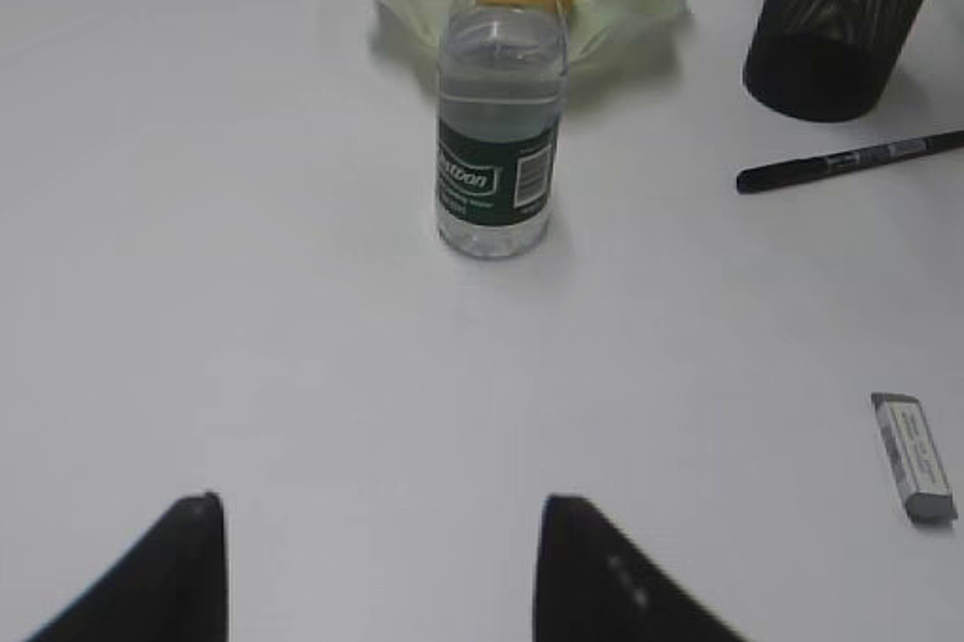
am I lined up on the bottle to within 3cm
Answer yes or no.
no
Is the tool tip left of the pen? Answer yes or no.
yes
Going 61cm along the direction the fingers point: short of the bottle still? Answer yes or no.
no
Work out how far the pen is from the camera's viewpoint.
49.7cm.
